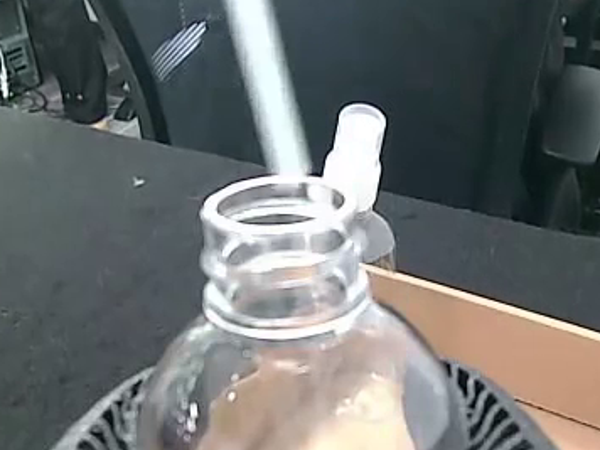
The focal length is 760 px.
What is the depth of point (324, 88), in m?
0.65
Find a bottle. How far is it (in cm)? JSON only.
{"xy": [302, 418], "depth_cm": 10.1}
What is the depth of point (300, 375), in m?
0.10
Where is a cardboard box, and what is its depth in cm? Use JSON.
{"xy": [578, 380], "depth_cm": 33.2}
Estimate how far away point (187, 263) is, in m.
0.44
